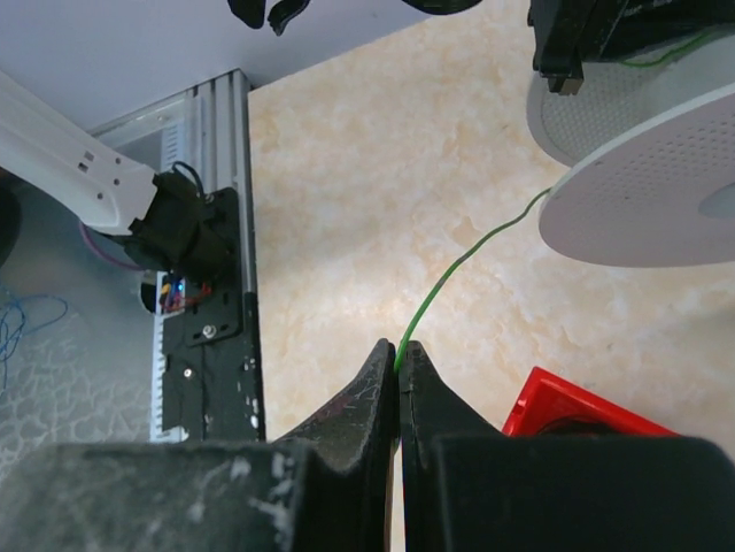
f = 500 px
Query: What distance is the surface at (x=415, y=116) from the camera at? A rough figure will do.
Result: 59 centimetres.
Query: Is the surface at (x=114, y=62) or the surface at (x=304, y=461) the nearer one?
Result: The surface at (x=304, y=461).
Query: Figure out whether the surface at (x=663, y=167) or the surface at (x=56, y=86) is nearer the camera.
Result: The surface at (x=663, y=167).
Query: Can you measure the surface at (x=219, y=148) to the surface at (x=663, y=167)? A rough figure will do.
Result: 61 centimetres.
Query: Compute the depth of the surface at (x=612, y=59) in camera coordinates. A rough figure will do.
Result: 18 centimetres.
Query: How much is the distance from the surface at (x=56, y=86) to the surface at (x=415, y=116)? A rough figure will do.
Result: 52 centimetres.
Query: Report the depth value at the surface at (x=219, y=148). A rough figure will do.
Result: 69 centimetres.
